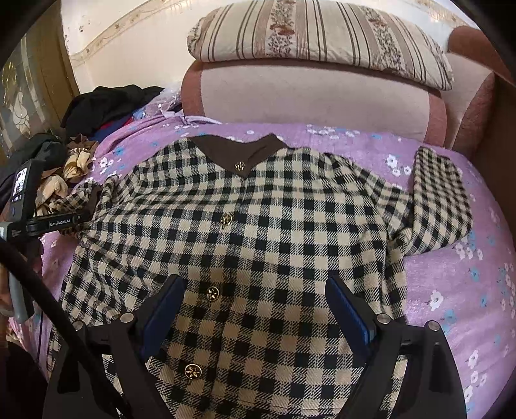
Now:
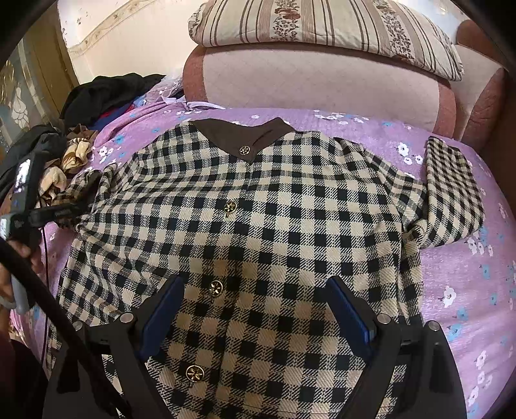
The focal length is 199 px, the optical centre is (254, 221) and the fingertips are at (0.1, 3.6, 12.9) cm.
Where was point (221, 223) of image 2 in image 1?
[217, 234]
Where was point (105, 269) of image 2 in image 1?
[108, 275]
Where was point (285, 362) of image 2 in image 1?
[276, 360]
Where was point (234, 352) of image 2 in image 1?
[229, 351]
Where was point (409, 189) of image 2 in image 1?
[395, 199]
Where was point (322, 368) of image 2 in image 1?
[311, 366]
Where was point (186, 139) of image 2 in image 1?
[185, 154]
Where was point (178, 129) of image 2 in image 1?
[177, 145]
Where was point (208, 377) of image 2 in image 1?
[205, 375]
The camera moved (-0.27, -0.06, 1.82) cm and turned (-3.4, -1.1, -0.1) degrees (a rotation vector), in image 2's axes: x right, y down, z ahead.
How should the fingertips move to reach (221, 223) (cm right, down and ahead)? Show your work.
Match in image 1: (217, 234)
Lens distortion: small
With the camera's turn undone = (217, 234) rotated by (3.4, 1.1, 0.1) degrees = (221, 222)
Disparity in y = 222 - 223 = -1 px, too small to triangulate
Estimated depth ≈ 20.5 cm
Right of the camera = (x - centre x) × depth / focal length = (221 - 254) × 20.5 / 199 = -3.4 cm
Down from the camera = (y - centre y) × depth / focal length = (223 - 221) × 20.5 / 199 = 0.2 cm
From the fingertips = (right, down, depth) - fingertips = (-3.4, 0.2, 20.5) - (0.1, 3.6, 12.9) = (-3.5, -3.4, 7.6) cm
Between the fingers? no
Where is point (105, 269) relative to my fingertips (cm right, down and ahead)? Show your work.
Match in image 1: (108, 275)
Lens distortion: large, but it mostly cancels out here
With the camera's turn undone = (108, 275) rotated by (3.4, 1.1, 0.1) degrees = (116, 262)
Disparity in x = 116 - 105 = 11 px
Pixels from centre = 116 - 254 = -138 px
Depth = (focal length × move right - pixels from centre × move ahead) / disparity = (199 × (-0.27) - (-138) × 1.82) / 11 = (-53.73 - (-251.16)) / 11 = 197.43 / 11 = 17.9 cm
Right of the camera ≈ -17.2 cm
Down from the camera ≈ 5.5 cm
From the fingertips = (right, down, depth) - fingertips = (-17.2, 5.5, 17.9) - (0.1, 3.6, 12.9) = (-17.3, 1.9, 5.0) cm
Between the fingers? no
